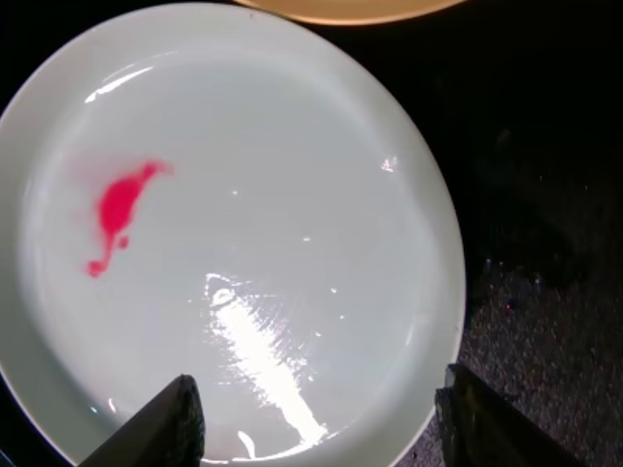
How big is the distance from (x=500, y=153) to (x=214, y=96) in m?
0.099

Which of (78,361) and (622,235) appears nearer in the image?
(622,235)

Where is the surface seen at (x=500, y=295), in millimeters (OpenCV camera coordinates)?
(63, 21, 169)

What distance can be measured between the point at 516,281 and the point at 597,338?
0.101 ft

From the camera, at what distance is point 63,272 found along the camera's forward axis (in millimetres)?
206

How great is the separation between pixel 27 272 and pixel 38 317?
0.064 ft

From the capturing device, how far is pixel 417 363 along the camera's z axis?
0.567 feet

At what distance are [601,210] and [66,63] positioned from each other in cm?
18.8

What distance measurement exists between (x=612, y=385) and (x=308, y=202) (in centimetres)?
11.7

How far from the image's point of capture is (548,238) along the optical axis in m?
0.163

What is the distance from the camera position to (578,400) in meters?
0.168

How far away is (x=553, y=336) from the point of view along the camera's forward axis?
0.548 feet

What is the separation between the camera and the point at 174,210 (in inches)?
7.48

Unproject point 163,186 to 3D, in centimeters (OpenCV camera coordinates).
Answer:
(-5.6, -1.8, 18.9)

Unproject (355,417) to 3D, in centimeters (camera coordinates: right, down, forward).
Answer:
(1.6, 6.6, 18.3)

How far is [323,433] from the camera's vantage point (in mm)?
188

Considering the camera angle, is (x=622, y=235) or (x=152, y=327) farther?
(x=152, y=327)

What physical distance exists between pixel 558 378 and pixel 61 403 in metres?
0.191

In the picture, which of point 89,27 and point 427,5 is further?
point 89,27

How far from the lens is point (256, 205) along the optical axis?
0.182 metres

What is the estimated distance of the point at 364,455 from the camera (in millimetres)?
179
